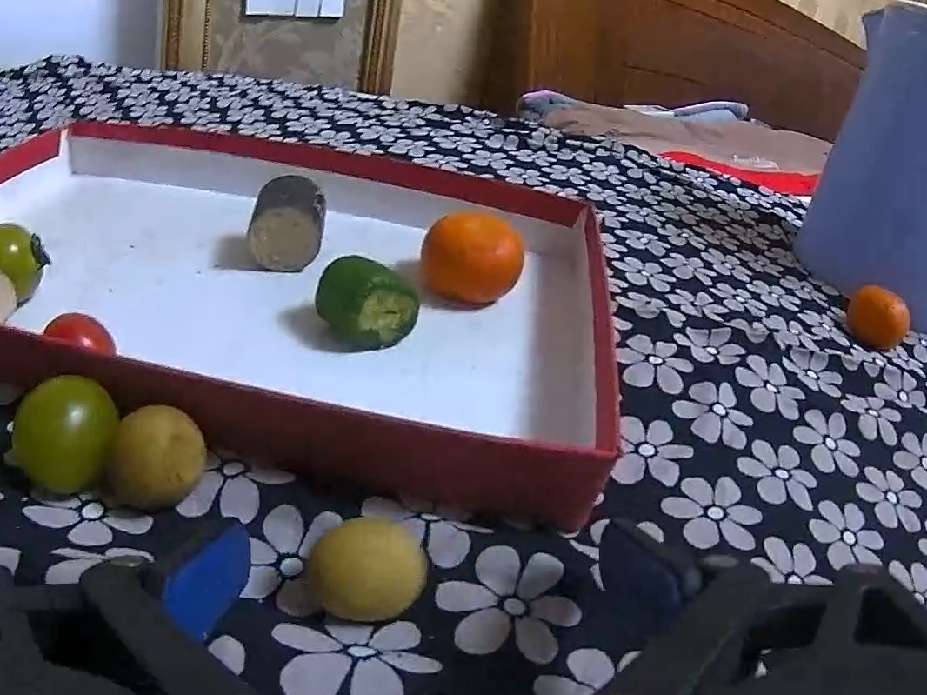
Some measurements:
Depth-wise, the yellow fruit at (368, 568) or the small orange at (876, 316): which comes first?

That would be the yellow fruit.

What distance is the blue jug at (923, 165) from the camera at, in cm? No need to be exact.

Looks like 34 cm.

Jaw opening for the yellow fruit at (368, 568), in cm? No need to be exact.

3 cm, roughly.

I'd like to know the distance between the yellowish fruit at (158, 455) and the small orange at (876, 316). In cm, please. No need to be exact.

My estimate is 39 cm.

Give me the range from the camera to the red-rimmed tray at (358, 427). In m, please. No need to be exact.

Approximately 0.17 m.

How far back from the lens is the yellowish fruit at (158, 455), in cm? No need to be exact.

The yellowish fruit at (158, 455) sits about 16 cm away.

